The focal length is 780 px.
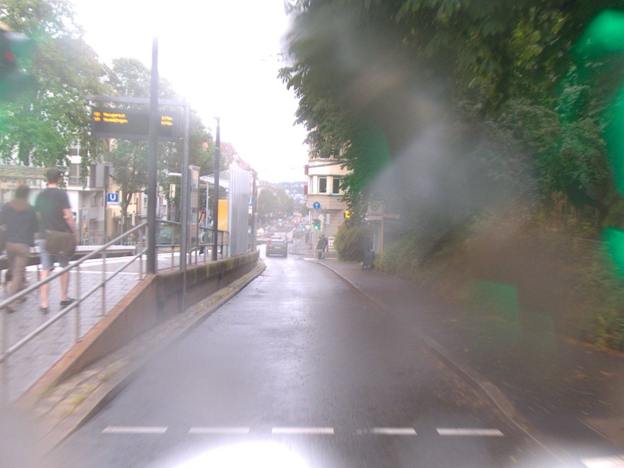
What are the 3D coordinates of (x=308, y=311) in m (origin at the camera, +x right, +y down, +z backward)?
(-0.09, 1.64, -17.35)

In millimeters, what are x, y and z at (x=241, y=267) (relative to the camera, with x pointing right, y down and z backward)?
(-2904, 1301, -32387)

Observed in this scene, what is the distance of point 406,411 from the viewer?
7161mm

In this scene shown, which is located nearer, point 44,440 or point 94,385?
point 44,440

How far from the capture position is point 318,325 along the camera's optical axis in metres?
14.3

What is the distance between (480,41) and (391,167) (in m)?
12.2

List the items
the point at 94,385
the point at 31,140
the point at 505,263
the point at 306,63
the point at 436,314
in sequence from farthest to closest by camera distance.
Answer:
1. the point at 31,140
2. the point at 505,263
3. the point at 436,314
4. the point at 306,63
5. the point at 94,385

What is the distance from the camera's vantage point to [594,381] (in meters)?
8.10

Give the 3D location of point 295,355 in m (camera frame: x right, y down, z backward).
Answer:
(-0.23, 1.58, -10.64)

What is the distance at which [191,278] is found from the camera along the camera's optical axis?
16099mm

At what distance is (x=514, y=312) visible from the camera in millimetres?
14843

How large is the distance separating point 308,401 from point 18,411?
265 centimetres

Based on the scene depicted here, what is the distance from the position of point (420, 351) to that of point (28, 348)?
5257mm

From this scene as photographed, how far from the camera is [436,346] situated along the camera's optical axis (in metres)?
11.1

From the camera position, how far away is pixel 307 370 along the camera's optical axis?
952 centimetres

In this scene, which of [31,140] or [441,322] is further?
[31,140]

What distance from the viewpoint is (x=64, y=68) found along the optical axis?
47.6 m

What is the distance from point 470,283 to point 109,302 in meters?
11.5

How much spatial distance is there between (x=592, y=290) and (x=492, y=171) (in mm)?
7168

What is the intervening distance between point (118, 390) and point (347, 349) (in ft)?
14.2

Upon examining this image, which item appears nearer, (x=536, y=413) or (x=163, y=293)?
(x=536, y=413)

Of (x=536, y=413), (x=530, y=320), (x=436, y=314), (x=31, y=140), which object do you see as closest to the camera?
(x=536, y=413)

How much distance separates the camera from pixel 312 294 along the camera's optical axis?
23259 millimetres
